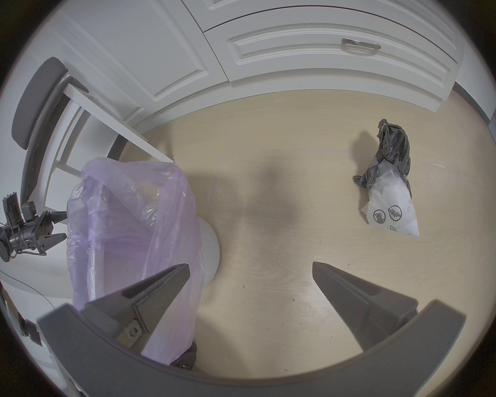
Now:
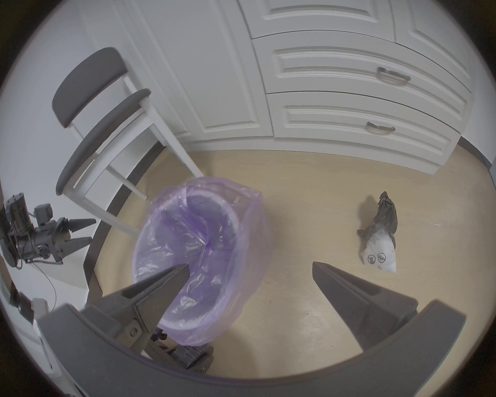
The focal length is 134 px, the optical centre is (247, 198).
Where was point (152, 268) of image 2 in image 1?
[88, 262]
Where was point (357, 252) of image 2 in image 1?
[356, 208]
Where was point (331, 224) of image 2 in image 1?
[315, 172]
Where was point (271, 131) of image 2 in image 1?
[224, 75]
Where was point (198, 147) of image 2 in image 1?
[156, 121]
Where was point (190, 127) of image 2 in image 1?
[140, 101]
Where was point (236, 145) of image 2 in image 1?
[192, 105]
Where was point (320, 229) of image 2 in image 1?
[300, 181]
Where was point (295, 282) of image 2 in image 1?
[272, 258]
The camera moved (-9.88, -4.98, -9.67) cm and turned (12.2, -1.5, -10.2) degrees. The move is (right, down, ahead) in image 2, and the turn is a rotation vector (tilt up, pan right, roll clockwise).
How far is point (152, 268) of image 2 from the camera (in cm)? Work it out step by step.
Match in image 1: (88, 262)
Lens distortion: too large to triangulate
Estimated depth ≈ 20.3 cm
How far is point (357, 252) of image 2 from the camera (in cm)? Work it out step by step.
Match in image 1: (356, 208)
Lens distortion: too large to triangulate
Estimated depth ≈ 29.5 cm
